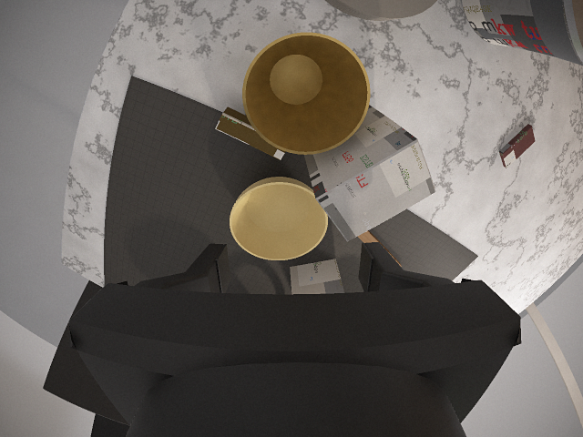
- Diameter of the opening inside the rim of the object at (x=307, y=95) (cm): 5.9
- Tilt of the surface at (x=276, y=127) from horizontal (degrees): 86
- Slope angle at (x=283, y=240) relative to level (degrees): 61
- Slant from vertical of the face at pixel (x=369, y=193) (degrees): 90
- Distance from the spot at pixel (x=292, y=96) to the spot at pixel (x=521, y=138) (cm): 24.8
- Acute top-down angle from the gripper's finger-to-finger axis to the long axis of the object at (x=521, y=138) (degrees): 44
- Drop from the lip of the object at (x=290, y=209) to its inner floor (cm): 2.6
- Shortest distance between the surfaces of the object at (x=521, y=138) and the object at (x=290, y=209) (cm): 20.4
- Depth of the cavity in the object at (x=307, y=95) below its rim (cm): 7.2
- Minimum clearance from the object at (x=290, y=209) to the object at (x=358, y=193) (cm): 1.3
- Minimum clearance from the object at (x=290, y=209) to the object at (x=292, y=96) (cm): 4.2
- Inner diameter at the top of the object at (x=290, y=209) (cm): 7.7
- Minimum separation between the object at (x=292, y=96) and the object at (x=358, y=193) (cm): 0.6
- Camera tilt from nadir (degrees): 37
